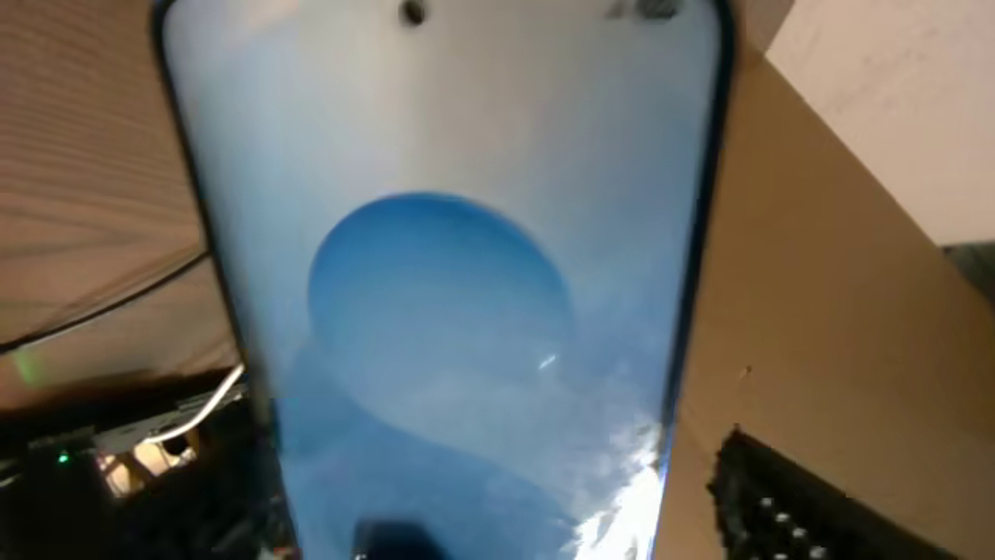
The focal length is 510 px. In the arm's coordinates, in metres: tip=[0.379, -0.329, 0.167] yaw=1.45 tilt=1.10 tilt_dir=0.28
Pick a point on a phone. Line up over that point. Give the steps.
Phone: at (451, 150)
Spot straight below the gripper: (496, 459)
Error right in the picture ~ 0.023 m (measured parallel to the ground, though from here the point appears left of the landing spot)
Error up in the picture ~ 0.038 m
Picture right, in the arm's axes = (cos(yaw), sin(yaw)) = (cos(1.45), sin(1.45)) = (0.121, 0.993)
Picture up, in the arm's axes = (-sin(yaw), cos(yaw)) = (-0.993, 0.121)
Move = error right * picture right + error up * picture up = 0.023 * (0.121, 0.993) + 0.038 * (-0.993, 0.121) = (-0.035, 0.027) m
Target = tip + move = (0.379, -0.329) + (-0.035, 0.027) = (0.344, -0.302) m
Distance to move = sqrt((-0.035)**2 + 0.027**2) = 0.044 m
Lined up before moving (within 0.02 m)? 0.044 >= 0.02, so no
